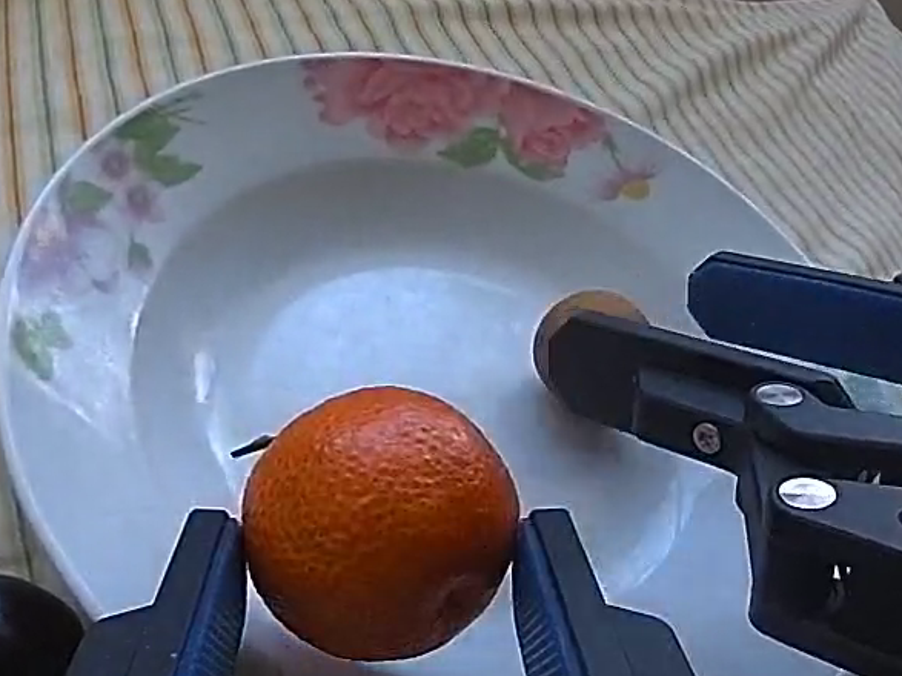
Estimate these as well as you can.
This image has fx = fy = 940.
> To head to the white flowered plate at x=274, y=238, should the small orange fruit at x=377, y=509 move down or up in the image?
up
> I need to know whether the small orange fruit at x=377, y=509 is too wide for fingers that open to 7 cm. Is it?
no
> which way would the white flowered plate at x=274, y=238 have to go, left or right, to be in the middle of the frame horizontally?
right
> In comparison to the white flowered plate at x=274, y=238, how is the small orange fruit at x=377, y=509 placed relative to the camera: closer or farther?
closer
